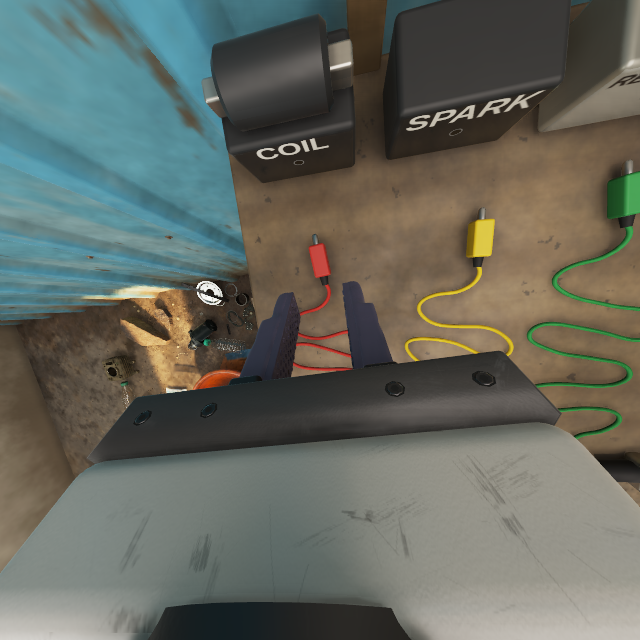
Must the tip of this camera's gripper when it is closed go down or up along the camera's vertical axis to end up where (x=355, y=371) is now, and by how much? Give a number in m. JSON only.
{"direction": "down", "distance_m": 0.027}

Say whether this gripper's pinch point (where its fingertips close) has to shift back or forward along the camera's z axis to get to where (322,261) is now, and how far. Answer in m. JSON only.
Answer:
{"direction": "forward", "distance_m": 0.049}

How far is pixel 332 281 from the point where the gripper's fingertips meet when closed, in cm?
7.1

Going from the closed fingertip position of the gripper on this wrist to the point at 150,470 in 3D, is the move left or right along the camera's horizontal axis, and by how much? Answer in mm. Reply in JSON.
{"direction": "left", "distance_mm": 39}

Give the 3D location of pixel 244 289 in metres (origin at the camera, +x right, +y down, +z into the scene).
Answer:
(-0.367, -0.148, 1.129)

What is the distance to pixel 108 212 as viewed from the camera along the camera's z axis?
0.41 m

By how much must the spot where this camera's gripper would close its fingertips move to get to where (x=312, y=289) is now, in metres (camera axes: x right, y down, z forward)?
(-0.008, -0.016, 0.070)

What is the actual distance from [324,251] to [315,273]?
0.066 ft

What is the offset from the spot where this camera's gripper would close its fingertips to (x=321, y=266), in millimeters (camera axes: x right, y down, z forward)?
(1, -34, 50)

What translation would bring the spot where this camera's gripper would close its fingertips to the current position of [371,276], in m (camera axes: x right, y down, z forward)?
(0.047, -0.027, 0.060)

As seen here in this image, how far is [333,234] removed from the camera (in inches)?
8.21

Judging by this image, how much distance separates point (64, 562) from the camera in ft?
0.14

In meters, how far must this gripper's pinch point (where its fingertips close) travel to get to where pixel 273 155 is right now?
0.10

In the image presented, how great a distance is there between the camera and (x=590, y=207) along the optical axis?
17.8 cm

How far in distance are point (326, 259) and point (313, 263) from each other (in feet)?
0.04

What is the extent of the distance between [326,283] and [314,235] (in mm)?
43

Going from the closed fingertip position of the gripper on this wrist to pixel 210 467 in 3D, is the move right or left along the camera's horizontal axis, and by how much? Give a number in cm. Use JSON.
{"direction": "left", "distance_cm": 2.4}

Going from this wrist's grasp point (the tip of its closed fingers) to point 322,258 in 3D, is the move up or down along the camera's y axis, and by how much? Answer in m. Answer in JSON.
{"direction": "up", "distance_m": 0.040}

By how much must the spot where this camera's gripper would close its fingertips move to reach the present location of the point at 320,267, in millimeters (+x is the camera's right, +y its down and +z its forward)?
(0, -33, 51)

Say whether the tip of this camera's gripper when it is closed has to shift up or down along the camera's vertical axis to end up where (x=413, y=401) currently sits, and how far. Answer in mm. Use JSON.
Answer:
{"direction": "down", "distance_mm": 32}
